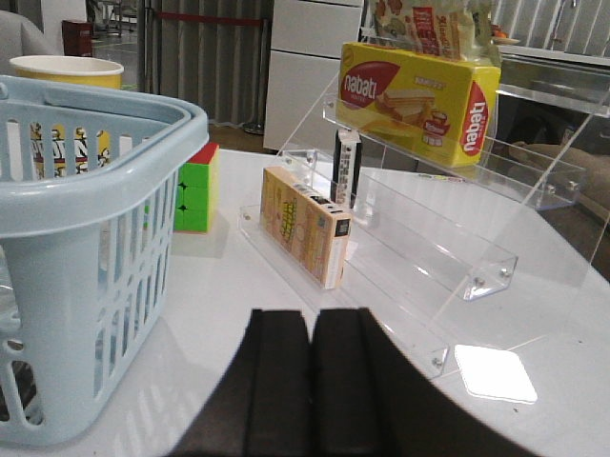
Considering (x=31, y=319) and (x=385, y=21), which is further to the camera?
(x=385, y=21)

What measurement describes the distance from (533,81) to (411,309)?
240 millimetres

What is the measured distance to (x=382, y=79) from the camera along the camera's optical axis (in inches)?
19.69

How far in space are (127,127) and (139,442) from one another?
0.237m

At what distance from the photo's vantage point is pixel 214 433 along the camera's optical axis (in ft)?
0.238

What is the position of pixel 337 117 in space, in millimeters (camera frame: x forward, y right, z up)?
(579, 44, 123)

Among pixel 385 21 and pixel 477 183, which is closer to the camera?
pixel 477 183

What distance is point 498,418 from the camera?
1.177 feet

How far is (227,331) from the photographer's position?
0.417 meters

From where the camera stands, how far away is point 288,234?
1.743ft

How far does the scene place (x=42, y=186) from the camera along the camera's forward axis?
0.639 feet

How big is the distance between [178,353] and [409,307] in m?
0.229

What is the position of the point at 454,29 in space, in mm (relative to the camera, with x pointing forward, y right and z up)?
(459, 148, 182)

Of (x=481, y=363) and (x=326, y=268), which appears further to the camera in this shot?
(x=326, y=268)

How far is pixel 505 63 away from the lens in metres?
0.439

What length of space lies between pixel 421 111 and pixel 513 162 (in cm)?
9.7

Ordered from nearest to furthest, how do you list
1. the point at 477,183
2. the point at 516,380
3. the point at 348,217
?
the point at 516,380
the point at 477,183
the point at 348,217

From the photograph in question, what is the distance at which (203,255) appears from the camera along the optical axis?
53.1 cm

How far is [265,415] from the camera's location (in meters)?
0.079

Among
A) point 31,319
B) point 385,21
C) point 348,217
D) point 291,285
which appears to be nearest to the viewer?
point 31,319

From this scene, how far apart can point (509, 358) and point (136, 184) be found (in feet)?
1.184

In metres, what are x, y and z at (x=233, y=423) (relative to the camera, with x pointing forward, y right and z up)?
(0.075, -0.011, -0.033)

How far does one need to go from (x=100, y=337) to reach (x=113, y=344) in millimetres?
27
